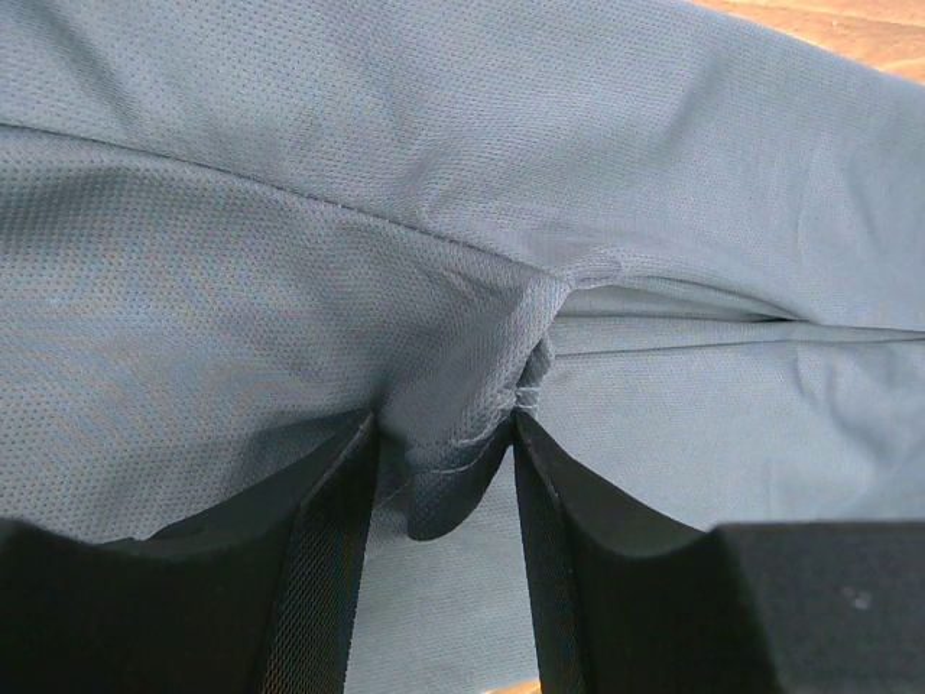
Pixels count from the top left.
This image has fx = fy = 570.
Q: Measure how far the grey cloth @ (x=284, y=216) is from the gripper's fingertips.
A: 0.065m.
